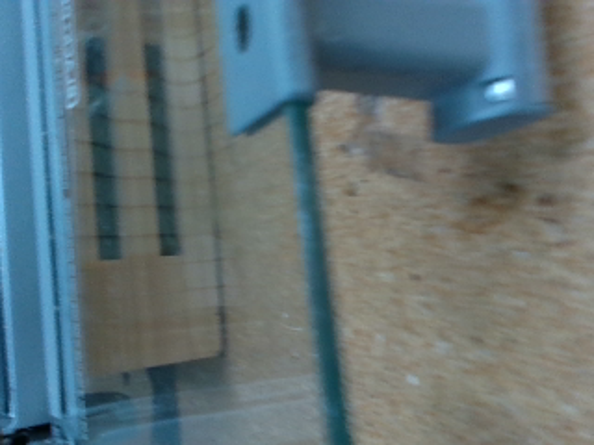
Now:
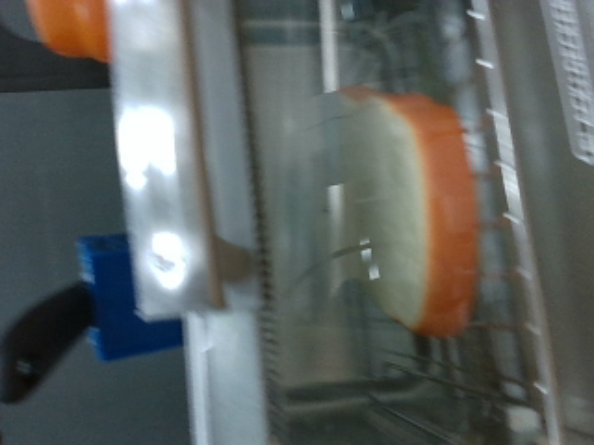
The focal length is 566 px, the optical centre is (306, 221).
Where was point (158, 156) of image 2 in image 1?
out of view
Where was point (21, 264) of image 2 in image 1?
out of view
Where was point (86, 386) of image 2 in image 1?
out of view
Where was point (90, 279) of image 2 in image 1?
out of view
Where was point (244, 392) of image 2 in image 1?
out of view
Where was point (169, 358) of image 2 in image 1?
out of view
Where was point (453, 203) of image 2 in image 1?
out of view
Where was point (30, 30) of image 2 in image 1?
out of view
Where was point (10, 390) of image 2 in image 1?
out of view
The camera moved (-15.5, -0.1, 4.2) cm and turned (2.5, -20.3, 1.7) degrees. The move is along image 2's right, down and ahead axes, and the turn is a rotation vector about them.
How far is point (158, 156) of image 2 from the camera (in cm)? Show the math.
In image 1: out of view, so can't triangulate
Depth by eye ≈ 14.3 cm
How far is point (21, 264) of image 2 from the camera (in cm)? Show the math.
In image 1: out of view, so can't triangulate
Depth by eye ≈ 50.5 cm
